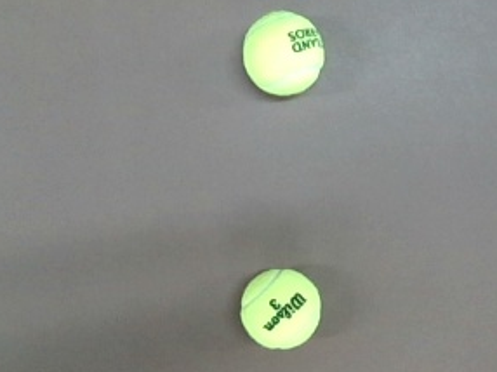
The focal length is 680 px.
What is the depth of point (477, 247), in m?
0.607
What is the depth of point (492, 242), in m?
0.606
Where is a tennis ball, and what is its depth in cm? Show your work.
Position in the image: (280, 308)
Edge pixels: (242, 309), (320, 309)
Size in the image = 320 - 242 = 78 px
Physical size ≈ 6.5 cm
Depth = focal length × physical size / size in the image = 680 × 6.5 / 78 = 56.7 cm
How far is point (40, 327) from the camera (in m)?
0.610
